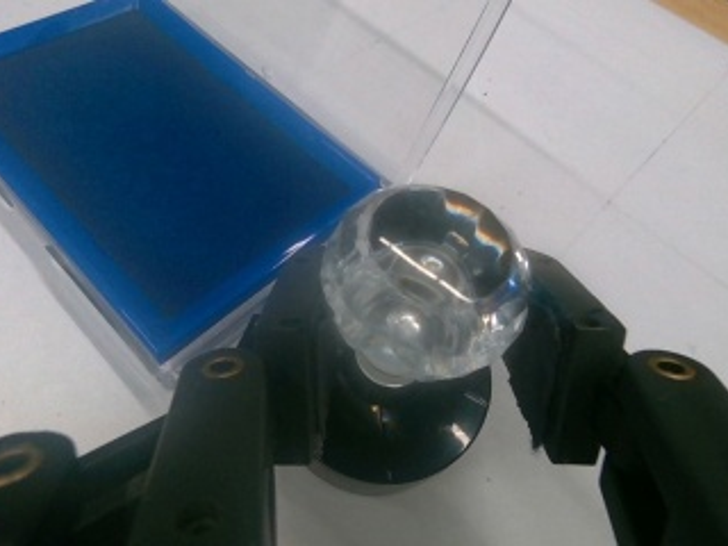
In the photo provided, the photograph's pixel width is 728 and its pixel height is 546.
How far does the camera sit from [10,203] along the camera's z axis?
15.4 centimetres

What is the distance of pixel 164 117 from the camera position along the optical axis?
0.162m

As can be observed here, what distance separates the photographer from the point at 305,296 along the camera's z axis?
0.280ft

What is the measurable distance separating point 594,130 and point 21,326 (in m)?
0.217

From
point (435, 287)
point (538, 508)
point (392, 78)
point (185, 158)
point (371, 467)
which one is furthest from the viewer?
point (392, 78)

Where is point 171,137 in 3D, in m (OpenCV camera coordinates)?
(-0.061, -0.043, 0.158)

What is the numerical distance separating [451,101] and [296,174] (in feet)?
0.284

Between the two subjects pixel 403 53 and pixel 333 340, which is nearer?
pixel 333 340

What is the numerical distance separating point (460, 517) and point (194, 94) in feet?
0.503

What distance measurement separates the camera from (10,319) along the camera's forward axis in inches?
5.35

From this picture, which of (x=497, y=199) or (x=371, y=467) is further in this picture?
(x=497, y=199)

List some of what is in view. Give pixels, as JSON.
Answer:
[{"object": "clear round knob", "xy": [424, 278]}]

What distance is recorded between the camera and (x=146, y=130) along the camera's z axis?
0.158m

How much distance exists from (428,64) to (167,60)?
0.351 feet

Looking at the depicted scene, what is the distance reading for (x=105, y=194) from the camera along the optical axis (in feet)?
0.471

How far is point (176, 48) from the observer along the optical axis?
17.8 centimetres

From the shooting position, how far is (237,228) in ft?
0.467

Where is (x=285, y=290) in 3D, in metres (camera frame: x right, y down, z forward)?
(-0.014, 0.003, 0.088)
